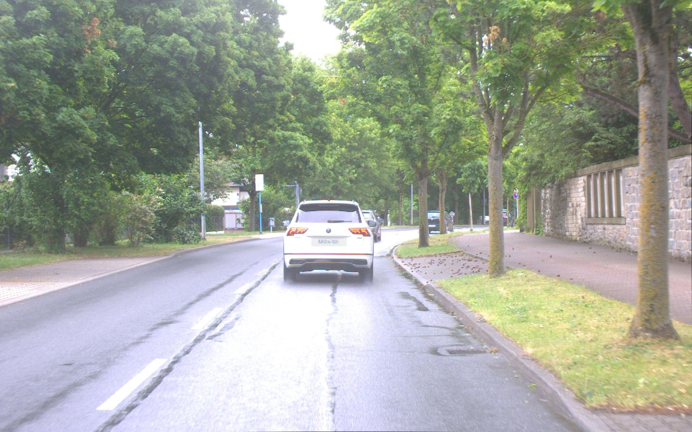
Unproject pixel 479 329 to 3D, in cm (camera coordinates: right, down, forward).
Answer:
(170, 146, 1543)

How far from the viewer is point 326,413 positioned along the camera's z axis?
29.8 ft

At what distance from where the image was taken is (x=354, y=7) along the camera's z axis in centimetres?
3997

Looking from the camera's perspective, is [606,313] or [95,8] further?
[95,8]

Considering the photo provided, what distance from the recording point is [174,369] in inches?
456

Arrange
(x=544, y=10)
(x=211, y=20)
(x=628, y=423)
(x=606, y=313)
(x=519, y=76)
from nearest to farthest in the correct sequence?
(x=628, y=423)
(x=606, y=313)
(x=544, y=10)
(x=519, y=76)
(x=211, y=20)

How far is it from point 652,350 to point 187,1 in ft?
88.2

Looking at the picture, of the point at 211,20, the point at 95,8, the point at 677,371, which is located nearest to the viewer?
the point at 677,371

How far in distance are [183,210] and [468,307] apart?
28.6 meters

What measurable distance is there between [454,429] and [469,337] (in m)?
6.01

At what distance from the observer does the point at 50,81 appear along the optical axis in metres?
25.2

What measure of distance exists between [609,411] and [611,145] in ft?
93.7

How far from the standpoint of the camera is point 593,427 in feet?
28.0

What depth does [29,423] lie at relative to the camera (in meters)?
8.56

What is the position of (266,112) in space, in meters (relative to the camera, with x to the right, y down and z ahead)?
(-3.37, -4.32, 54.04)

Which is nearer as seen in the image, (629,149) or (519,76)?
(519,76)

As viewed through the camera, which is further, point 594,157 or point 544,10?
point 594,157

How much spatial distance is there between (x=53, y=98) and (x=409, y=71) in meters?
18.6

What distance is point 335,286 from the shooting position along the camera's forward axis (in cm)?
2367

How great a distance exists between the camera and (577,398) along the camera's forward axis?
9.45 meters

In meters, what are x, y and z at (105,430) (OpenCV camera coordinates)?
(-1.61, 1.47, 8.35)

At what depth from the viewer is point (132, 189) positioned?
4183 centimetres

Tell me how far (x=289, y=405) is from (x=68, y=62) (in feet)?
58.6
